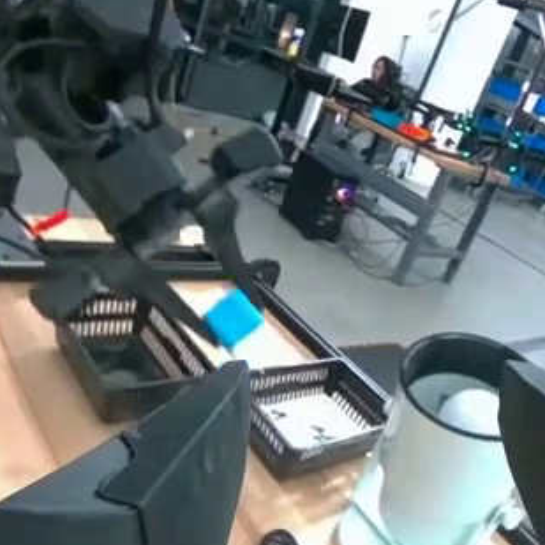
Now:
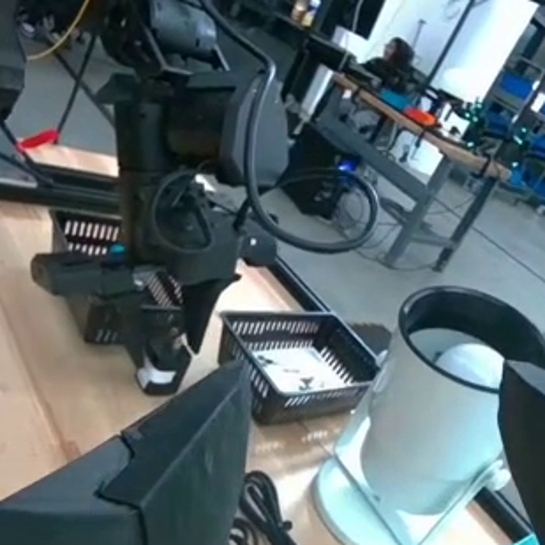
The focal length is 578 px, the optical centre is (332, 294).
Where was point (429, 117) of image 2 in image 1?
[422, 131]
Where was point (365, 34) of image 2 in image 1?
[351, 57]
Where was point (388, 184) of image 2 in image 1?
[389, 201]
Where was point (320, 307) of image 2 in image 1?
[328, 351]
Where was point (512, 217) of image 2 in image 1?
[517, 219]
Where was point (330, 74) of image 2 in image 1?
[320, 100]
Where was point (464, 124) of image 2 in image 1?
[458, 134]
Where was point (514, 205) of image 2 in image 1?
[517, 206]
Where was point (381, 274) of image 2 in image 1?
[391, 291]
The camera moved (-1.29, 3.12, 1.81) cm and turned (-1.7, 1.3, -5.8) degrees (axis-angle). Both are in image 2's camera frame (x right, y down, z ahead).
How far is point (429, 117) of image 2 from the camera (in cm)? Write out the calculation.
Same point in image 1: (422, 131)
Lens distortion: small
Without the rotation = (422, 131) rotated by (1.7, -1.3, 5.8) degrees = (426, 122)
Parallax in y = 122 − 117 = 5 px, too small to triangulate
Depth by eye ≈ 371.8 cm
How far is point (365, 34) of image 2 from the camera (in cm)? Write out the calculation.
Same point in image 1: (351, 57)
Lens distortion: small
Without the rotation = (351, 57) rotated by (1.7, -1.3, 5.8) degrees = (363, 40)
Parallax in y = 40 − 34 = 6 px, too small to triangulate
Depth by eye ≈ 399.4 cm
